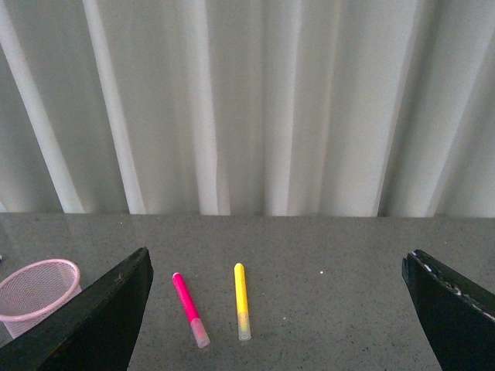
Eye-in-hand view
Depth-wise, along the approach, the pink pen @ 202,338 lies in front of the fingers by 17 centimeters.
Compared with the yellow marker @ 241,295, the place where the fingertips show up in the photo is higher.
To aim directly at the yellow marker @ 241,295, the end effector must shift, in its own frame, down.
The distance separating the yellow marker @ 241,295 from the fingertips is 36 centimeters.
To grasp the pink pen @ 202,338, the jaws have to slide left.
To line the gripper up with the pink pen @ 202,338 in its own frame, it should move 7 centimeters to the left and 29 centimeters down.
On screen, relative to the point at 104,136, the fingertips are lower.
